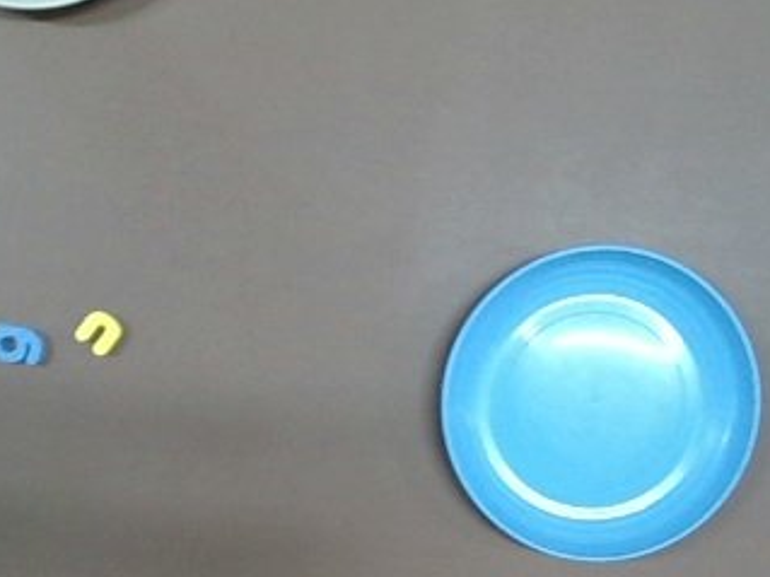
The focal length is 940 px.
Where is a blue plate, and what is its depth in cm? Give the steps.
Position in the image: (602, 385)
Endpoints: (442, 403), (759, 403)
Size in the image = 759 - 442 = 317 px
True size ≈ 19.7 cm
Depth = focal length · true size / size in the image = 940 · 19.7 / 317 = 58.4 cm
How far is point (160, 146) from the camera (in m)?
0.585
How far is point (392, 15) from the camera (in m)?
0.575
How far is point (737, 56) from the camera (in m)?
0.576
